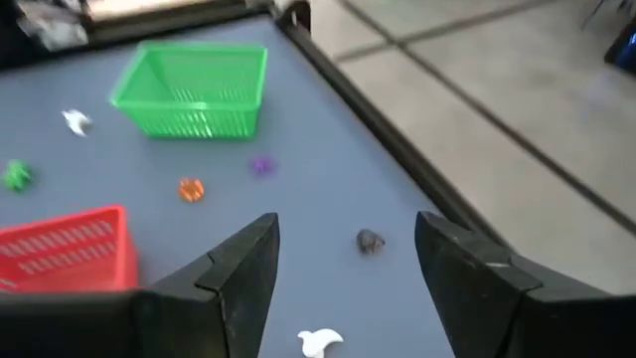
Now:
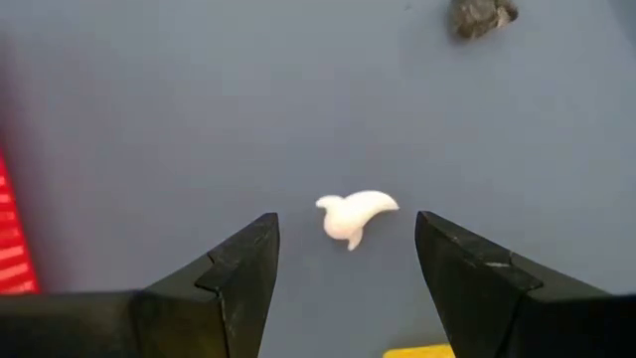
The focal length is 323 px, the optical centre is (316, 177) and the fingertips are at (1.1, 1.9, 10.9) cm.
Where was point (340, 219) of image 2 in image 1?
[311, 346]
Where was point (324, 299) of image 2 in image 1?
out of view
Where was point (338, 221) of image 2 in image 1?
[310, 346]
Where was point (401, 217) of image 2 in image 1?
[346, 343]
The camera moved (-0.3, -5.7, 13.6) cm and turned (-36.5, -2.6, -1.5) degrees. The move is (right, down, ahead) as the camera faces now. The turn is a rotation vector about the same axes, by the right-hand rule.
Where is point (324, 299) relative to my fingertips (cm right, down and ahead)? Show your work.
Match in image 1: out of view, so can't triangulate
Depth by eye ~ 13.6 cm
Right of the camera = (x - centre x) * depth / focal length = (324 - 316) * 13.6 / 323 = 0.3 cm
Down from the camera = (y - centre y) * depth / focal length = (299 - 177) * 13.6 / 323 = 5.1 cm
Offset = (right, down, depth) - fingertips = (0.3, 5.1, 13.6) - (1.1, 1.9, 10.9) = (-0.8, 3.2, 2.7) cm
Between the fingers? no
